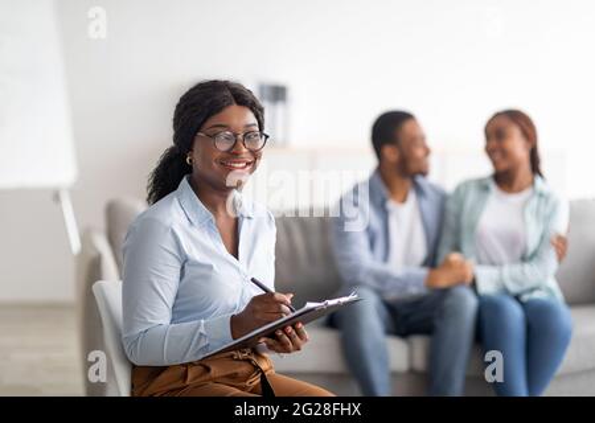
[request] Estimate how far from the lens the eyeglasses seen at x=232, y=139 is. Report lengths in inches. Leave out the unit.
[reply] 120.2
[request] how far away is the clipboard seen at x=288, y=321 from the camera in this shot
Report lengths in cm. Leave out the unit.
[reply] 301.8
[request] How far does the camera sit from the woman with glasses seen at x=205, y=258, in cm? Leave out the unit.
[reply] 310.6
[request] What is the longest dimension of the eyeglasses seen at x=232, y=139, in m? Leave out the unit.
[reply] 0.130
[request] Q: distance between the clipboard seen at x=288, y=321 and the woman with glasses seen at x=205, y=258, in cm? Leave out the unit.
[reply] 21.2
